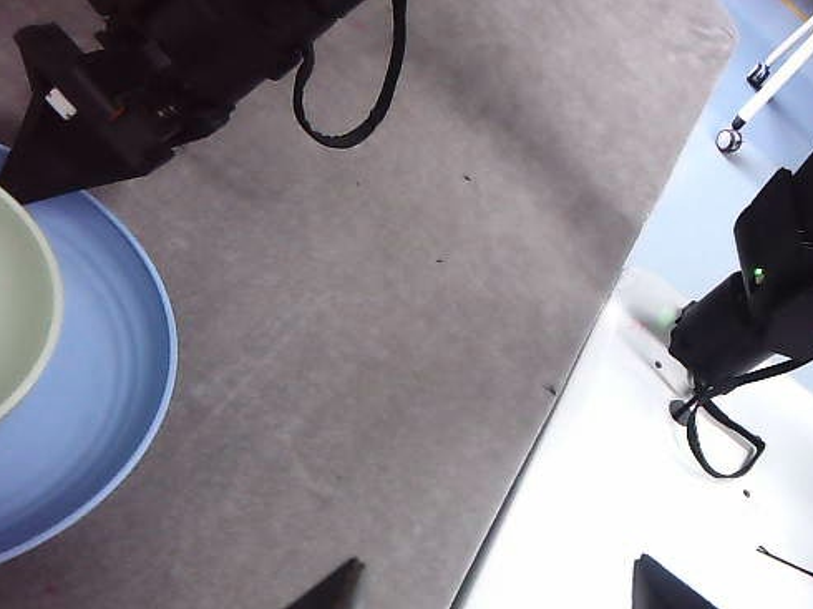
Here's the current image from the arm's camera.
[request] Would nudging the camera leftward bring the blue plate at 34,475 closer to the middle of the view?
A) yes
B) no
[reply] A)
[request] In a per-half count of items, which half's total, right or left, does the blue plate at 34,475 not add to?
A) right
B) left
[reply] A)
